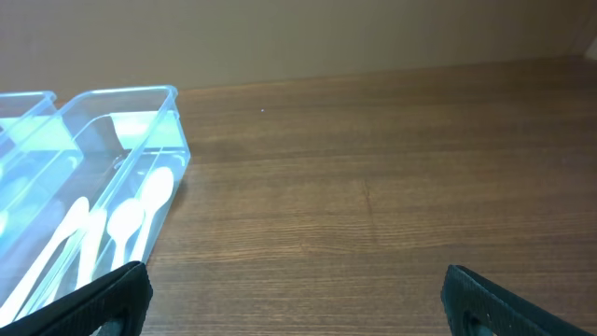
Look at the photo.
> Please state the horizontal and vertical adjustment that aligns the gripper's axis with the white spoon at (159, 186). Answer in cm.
left by 16.4 cm, down by 9.8 cm
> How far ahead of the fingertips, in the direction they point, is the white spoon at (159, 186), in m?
about 0.243 m
